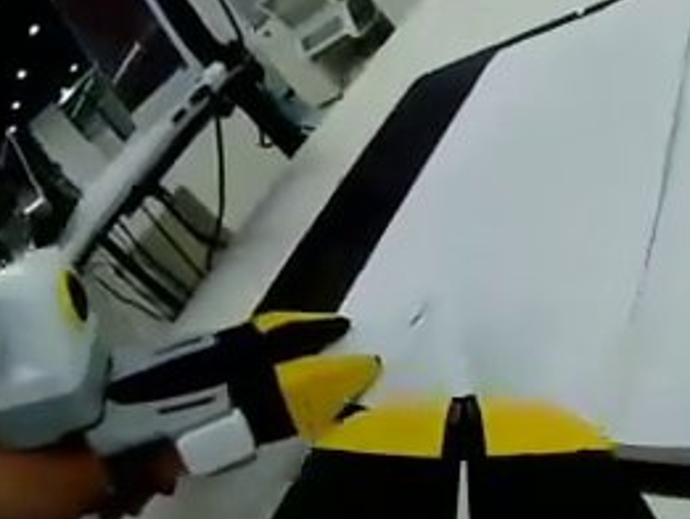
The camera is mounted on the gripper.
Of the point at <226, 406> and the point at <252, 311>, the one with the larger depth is the point at <252, 311>.
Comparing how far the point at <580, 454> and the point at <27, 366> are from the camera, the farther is the point at <27, 366>.
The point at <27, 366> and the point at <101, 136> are 5861 millimetres apart.
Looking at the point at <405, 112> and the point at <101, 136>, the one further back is the point at <101, 136>.
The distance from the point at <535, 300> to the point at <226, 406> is 129 millimetres.
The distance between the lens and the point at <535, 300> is 200 millimetres.
